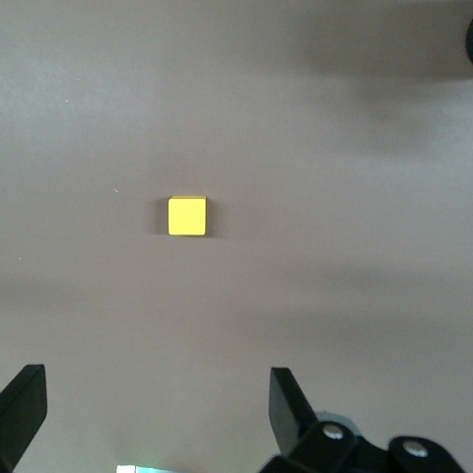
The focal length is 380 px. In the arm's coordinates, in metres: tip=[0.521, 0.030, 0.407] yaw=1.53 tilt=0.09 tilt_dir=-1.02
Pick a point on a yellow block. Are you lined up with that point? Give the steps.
Yellow block: pixel (187, 209)
Spot straight below the gripper: (197, 231)
Offset right in the picture ≈ -0.011 m
Offset up in the picture ≈ 0.039 m
Picture right, in the arm's axes = (cos(yaw), sin(yaw)) = (cos(1.53), sin(1.53)) = (0.041, 0.999)
Picture up, in the arm's axes = (-sin(yaw), cos(yaw)) = (-0.999, 0.041)
Move = offset right × picture right + offset up × picture up = -0.011 × (0.041, 0.999) + 0.039 × (-0.999, 0.041) = (-0.039, -0.009) m
Goal = tip + move = (0.521, 0.030) + (-0.039, -0.009) = (0.482, 0.021) m
Distance to move = √((-0.039)² + (-0.009)²) = 0.040 m
Lined up (within 0.02 m)? 0.040 ≥ 0.02, so no
